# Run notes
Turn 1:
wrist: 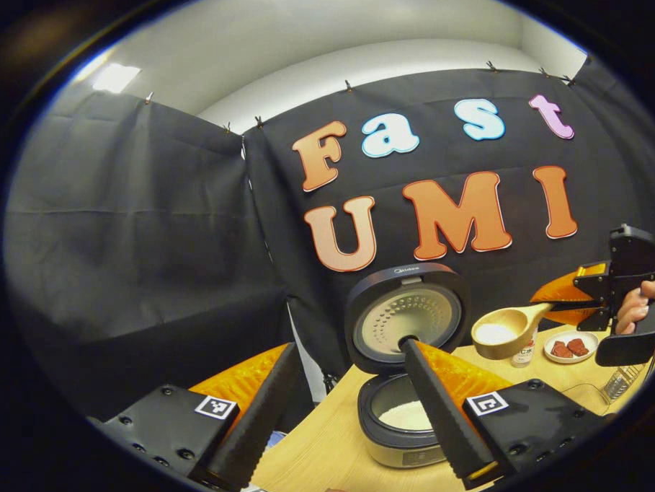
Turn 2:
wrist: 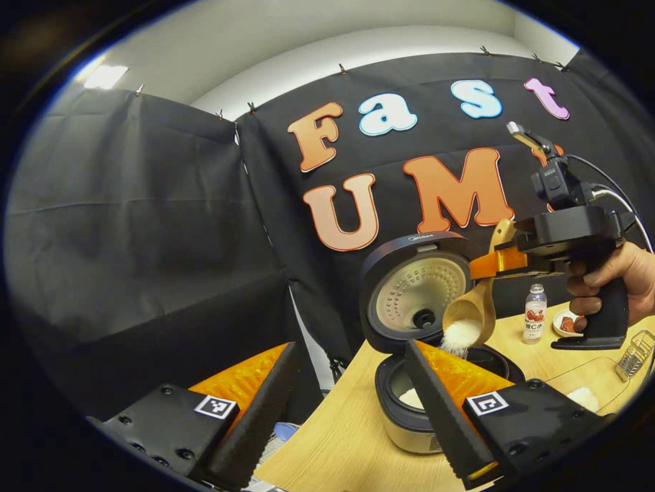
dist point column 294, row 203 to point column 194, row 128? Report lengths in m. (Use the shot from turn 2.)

0.669m

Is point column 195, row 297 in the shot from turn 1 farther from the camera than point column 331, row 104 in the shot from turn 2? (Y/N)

N

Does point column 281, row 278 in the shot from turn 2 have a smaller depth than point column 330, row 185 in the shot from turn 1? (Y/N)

N

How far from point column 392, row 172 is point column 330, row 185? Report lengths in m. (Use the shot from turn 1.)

0.271m

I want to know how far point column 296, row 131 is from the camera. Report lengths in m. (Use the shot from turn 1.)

1.032m

